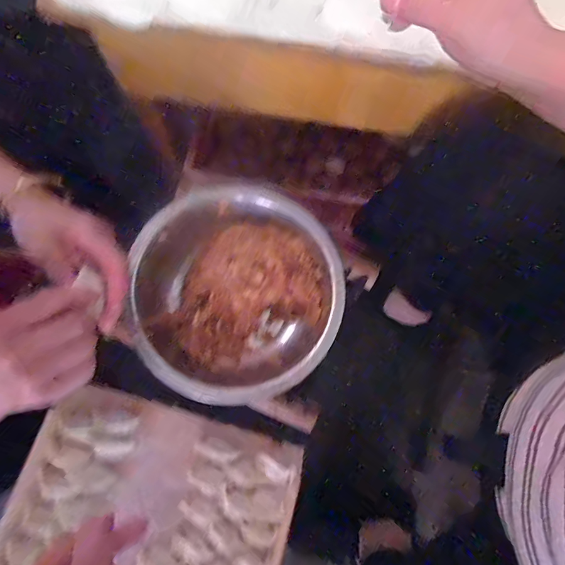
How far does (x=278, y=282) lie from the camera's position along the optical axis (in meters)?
0.50

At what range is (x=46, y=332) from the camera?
0.978 feet

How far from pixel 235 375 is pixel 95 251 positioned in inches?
8.85

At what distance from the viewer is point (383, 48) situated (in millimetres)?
390

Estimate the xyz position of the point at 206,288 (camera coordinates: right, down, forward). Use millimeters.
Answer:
(-102, 8, 502)

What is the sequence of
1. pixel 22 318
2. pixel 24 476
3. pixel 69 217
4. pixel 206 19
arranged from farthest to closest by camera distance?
pixel 24 476, pixel 206 19, pixel 69 217, pixel 22 318

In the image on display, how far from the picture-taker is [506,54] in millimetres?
279

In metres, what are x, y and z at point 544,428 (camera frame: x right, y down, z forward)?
(0.222, 0.124, 0.316)

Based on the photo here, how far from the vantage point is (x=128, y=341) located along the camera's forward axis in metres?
0.43

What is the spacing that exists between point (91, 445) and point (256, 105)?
0.51 m

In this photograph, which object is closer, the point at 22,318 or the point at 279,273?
the point at 22,318

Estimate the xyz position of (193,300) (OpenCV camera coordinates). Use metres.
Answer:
(-0.118, 0.024, 0.491)

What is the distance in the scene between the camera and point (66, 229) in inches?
13.80

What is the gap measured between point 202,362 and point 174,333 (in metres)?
0.05

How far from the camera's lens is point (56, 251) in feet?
1.12

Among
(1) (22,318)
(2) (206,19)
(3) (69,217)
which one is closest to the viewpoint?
(1) (22,318)

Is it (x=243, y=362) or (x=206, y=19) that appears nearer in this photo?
(x=206, y=19)

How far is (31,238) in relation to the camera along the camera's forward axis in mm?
343

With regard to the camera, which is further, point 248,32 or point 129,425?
point 129,425

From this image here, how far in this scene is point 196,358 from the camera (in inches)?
18.35

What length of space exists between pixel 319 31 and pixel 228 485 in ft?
1.81

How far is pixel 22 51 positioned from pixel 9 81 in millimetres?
39

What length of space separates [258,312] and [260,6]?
14.23 inches
